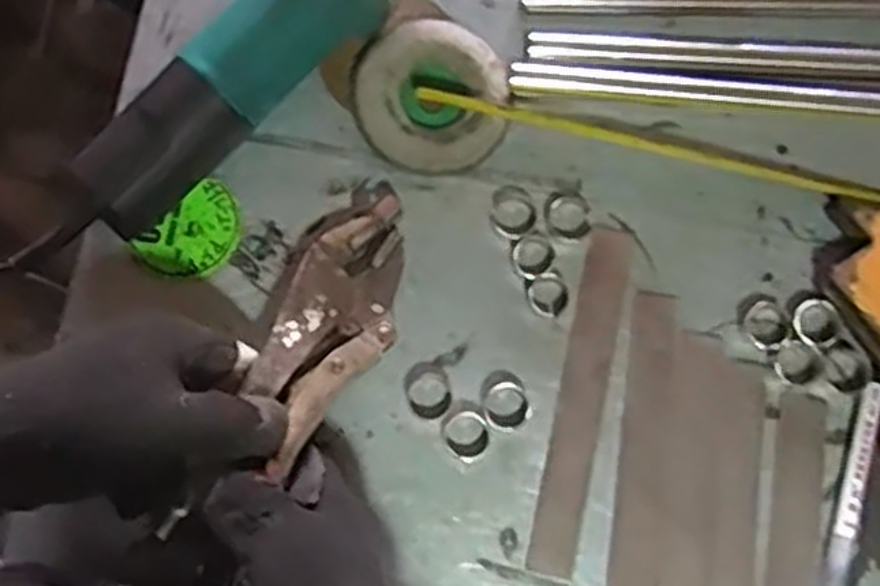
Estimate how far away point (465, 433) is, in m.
0.52
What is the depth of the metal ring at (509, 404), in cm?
52.2
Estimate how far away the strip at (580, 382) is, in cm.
52.7
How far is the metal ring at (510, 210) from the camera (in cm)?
53.7
